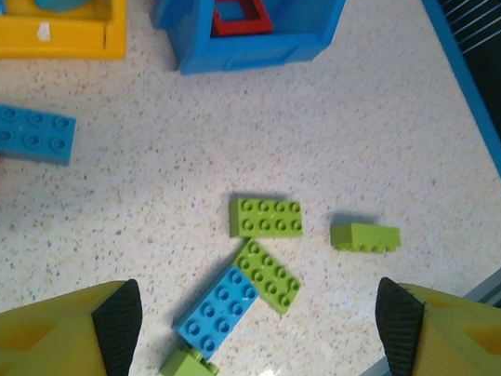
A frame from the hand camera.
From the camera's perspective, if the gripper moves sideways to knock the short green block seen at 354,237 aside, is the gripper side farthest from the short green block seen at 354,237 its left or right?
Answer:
Left
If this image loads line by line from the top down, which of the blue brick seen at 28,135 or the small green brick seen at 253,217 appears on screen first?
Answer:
The blue brick
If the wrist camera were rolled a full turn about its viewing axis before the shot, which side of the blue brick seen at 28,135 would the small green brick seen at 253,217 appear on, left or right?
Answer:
Right
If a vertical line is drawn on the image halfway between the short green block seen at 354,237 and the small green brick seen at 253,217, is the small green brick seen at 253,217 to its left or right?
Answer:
Left
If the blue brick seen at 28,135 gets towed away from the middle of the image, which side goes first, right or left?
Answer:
Left
